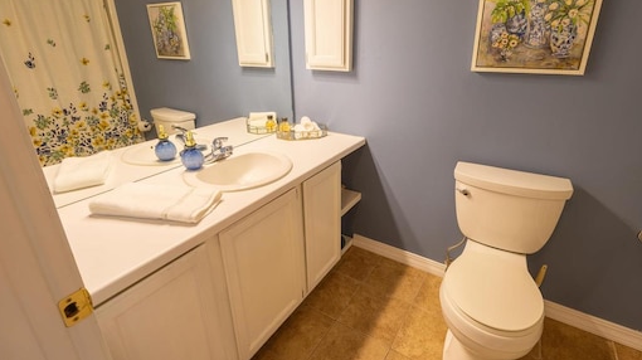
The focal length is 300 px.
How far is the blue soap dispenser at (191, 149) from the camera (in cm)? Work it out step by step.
Edges: (184, 134), (201, 167)
True size ≈ 16.2 cm
Apparent size = √((201 - 184)² + (167 - 134)²) = 37 px
Distance from the camera = focal length × true size / apparent size = 300 × 16.2 / 37 = 131.4 cm
